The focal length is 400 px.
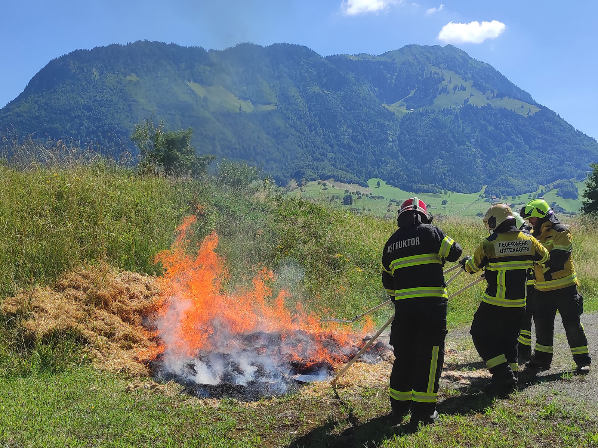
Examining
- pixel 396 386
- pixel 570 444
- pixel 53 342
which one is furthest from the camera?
pixel 53 342

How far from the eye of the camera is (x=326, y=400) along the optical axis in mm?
5053

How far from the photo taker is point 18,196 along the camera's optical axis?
8382 millimetres

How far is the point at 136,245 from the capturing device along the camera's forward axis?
27.9ft

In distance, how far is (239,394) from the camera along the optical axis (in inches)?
210

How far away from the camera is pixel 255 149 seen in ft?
204

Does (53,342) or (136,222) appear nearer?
(53,342)

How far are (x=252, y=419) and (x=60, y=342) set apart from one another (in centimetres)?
340

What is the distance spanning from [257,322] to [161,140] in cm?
1394

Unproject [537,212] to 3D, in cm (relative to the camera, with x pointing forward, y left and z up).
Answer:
(592, -365, 17)

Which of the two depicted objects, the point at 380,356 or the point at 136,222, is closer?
the point at 380,356

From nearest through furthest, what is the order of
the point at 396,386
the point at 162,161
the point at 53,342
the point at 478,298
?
the point at 396,386
the point at 53,342
the point at 478,298
the point at 162,161

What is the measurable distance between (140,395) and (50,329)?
6.58 feet

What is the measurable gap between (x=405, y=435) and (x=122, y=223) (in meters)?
7.21

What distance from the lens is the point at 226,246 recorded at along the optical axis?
10.4 meters

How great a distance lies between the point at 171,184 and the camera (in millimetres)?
11263

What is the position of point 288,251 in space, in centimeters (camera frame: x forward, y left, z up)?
(1146, 29, -80)

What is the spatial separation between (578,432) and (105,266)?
7381 mm

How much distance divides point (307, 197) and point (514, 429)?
37.4ft

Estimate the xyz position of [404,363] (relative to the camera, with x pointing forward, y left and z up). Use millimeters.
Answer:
(4385, -1188, -1559)

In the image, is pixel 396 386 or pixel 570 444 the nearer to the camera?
pixel 570 444

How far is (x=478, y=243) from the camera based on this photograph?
654 inches

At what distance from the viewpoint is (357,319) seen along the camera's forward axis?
559 cm
